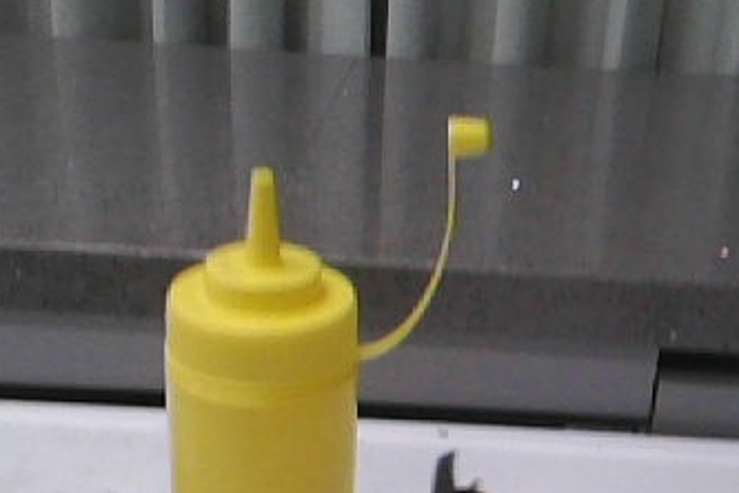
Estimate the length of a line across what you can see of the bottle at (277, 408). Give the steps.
Real span ≈ 6.7 cm
Edges: (166, 368), (356, 437)
Span in the image = √((356 - 166)² + (437 - 368)²) = 202 px
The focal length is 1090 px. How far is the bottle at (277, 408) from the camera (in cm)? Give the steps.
Depth = focal length × real span / span in the image = 1090 × 6.7 / 202 = 36.2 cm
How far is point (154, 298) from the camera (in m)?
0.594
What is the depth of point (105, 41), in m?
1.153
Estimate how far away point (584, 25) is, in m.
1.162
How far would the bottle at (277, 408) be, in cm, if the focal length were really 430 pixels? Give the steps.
Depth = focal length × real span / span in the image = 430 × 6.7 / 202 = 14.3 cm
